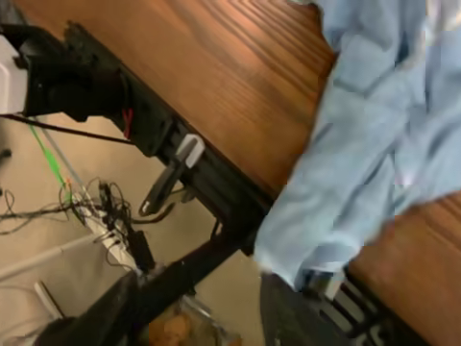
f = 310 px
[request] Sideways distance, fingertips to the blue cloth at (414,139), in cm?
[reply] Centering the tool tip on the blue cloth at (414,139) calls for a sideways translation of 18.0 centimetres right.
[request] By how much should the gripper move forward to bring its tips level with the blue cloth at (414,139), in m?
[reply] The forward distance from the fingertips along the gripper's axis to the blue cloth at (414,139) is 0.188 metres.
